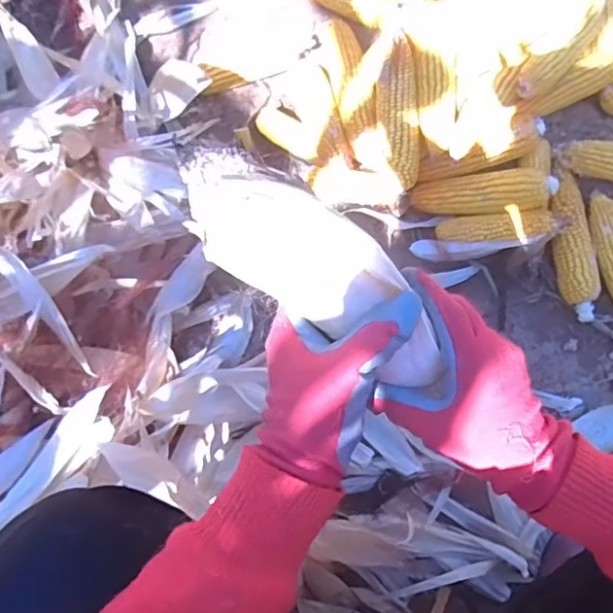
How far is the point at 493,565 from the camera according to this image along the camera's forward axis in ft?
2.100

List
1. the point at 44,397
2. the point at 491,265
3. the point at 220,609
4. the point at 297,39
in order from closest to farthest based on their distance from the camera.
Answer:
the point at 220,609, the point at 44,397, the point at 491,265, the point at 297,39

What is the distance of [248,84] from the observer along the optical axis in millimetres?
860

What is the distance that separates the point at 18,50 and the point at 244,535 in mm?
657

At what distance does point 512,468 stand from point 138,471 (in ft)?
1.320

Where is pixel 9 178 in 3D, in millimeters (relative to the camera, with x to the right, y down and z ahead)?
(-362, -155, 706)

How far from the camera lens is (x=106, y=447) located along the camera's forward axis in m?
0.570

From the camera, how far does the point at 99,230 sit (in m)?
0.763

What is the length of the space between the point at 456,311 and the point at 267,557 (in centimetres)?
17.9

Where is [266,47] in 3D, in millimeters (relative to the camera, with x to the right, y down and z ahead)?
(-57, -388, 847)

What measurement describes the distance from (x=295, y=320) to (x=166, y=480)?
0.355 m

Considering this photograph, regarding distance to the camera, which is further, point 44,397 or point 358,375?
point 44,397

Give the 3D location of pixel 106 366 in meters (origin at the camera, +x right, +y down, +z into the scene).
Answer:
(-0.237, 0.073, 0.664)

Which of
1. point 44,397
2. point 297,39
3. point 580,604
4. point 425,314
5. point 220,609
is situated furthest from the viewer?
point 297,39

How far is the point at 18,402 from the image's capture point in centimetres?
60.4

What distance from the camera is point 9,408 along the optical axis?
1.960 feet

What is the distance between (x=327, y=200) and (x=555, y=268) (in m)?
0.346

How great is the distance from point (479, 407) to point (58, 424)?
48.4 cm

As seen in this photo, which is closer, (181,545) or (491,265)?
(181,545)

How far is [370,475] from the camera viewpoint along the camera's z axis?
2.242ft

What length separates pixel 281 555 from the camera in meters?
0.293

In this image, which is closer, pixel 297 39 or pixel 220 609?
pixel 220 609

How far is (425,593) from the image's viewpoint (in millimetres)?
651
